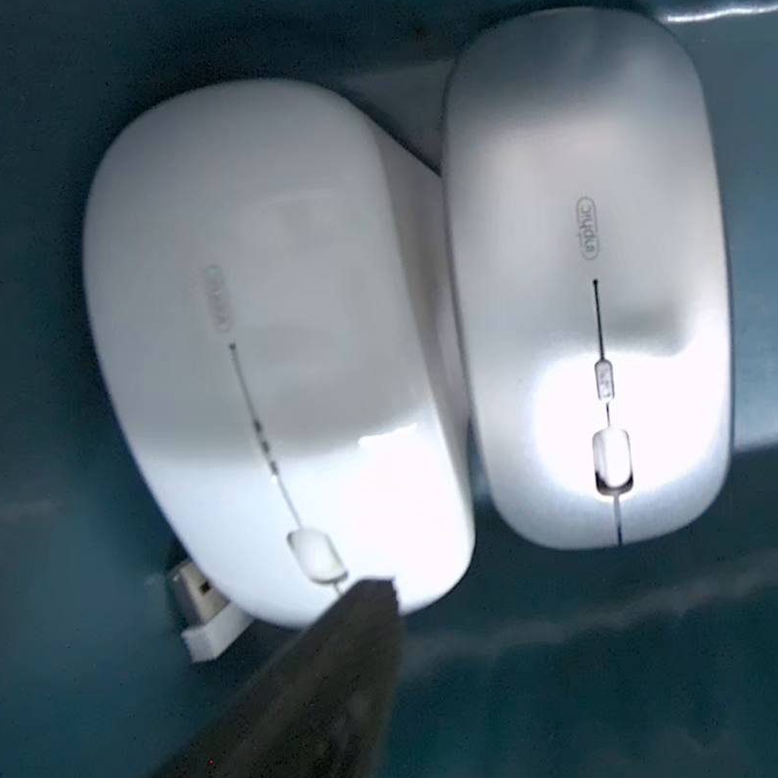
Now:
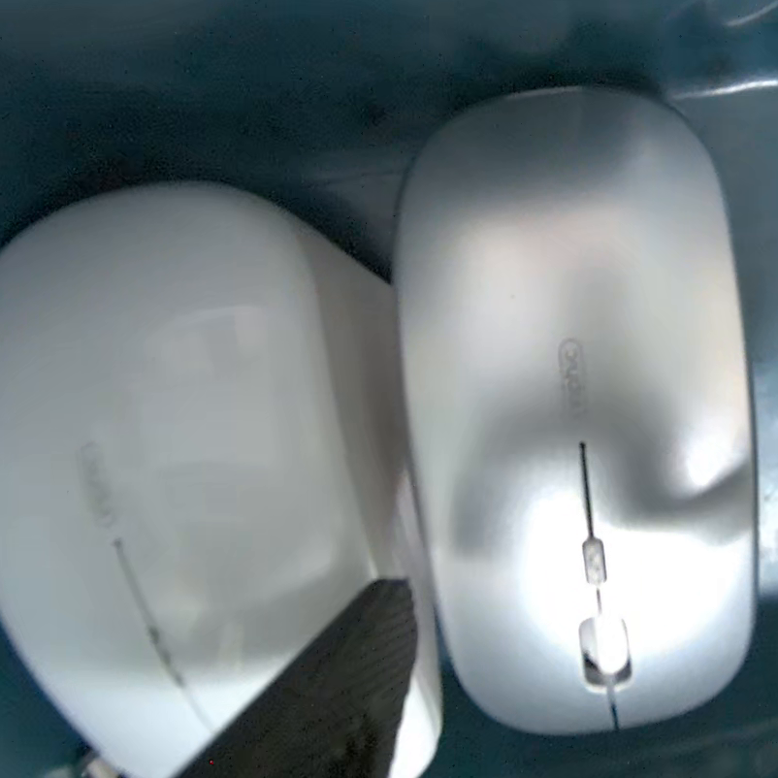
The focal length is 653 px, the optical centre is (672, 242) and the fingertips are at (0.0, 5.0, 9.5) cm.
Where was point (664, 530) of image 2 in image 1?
[660, 356]
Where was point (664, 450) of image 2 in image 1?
[660, 294]
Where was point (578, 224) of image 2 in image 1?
[591, 111]
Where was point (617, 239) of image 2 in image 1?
[622, 123]
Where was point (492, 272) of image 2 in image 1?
[521, 147]
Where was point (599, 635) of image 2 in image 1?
[607, 448]
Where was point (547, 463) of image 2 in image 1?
[566, 299]
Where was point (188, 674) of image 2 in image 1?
[282, 463]
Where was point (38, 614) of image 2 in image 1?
[153, 418]
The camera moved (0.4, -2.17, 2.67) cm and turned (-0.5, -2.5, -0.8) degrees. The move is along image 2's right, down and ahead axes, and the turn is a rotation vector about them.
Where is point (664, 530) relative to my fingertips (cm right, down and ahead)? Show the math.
Match in image 1: (660, 356)
Lens distortion: small
Corrected for the turn = (660, 356) rotated by (0.5, 2.5, 0.8) degrees = (687, 350)
Shift in y = 350 - 530 = -180 px
Pixels from centre = 350 - 242 = 108 px
Depth = (focal length * move down - pixels from centre * move ahead) / shift = (653 * (-2.17) - 108 * 2.67) / (-180) = (-1417.01 - 288.36) / (-180) = -1705.37 / (-180) = 9.5 cm
Right of the camera: about -0.1 cm
Down from the camera: about 3.9 cm
From the fingertips = (right, down, depth) - fingertips = (-0.1, 3.9, 9.5) - (0.0, 5.0, 9.5) = (-0.1, -1.1, 0.0) cm
Is that point where the fingertips would close? maybe
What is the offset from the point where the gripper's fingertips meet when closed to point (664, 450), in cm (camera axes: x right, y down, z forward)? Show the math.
Match in image 1: (660, 294)
Lens distortion: small
Corrected for the turn = (660, 294) rotated by (0.5, 2.5, 0.8) degrees = (688, 288)
Shift in y = 288 - 450 = -162 px
Pixels from centre = 288 - 242 = 46 px
Depth = (focal length * move down - pixels from centre * move ahead) / shift = (653 * (-2.17) - 46 * 2.67) / (-162) = (-1417.01 - 122.82) / (-162) = -1539.83 / (-162) = 9.5 cm
Right of the camera: about -0.1 cm
Down from the camera: about 2.8 cm
From the fingertips = (right, down, depth) - fingertips = (-0.1, 2.8, 9.5) - (0.0, 5.0, 9.5) = (-0.1, -2.2, 0.0) cm
Is that point where the fingertips would close? no
